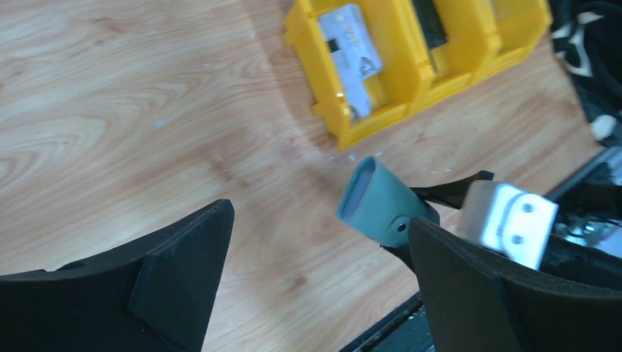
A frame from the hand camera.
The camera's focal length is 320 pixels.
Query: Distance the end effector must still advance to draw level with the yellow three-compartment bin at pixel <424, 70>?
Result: Approx. 25.1 centimetres.
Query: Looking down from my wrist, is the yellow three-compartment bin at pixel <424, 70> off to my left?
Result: No
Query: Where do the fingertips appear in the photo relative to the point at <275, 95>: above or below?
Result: Below.
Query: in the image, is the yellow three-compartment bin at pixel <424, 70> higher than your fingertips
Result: Yes.
